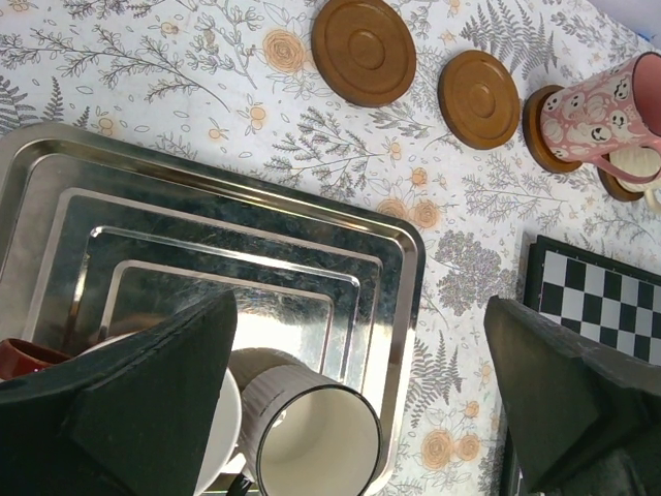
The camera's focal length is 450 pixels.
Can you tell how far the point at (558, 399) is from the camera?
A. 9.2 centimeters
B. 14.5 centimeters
A.
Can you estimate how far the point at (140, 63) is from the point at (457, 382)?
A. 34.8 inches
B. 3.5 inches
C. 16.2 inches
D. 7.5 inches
C.
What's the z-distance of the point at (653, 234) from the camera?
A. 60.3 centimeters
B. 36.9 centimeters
A.
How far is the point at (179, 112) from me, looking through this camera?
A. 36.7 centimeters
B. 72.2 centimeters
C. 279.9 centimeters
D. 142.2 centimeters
A.
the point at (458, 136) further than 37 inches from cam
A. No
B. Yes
A.
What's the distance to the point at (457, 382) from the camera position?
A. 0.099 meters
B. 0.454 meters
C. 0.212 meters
B.
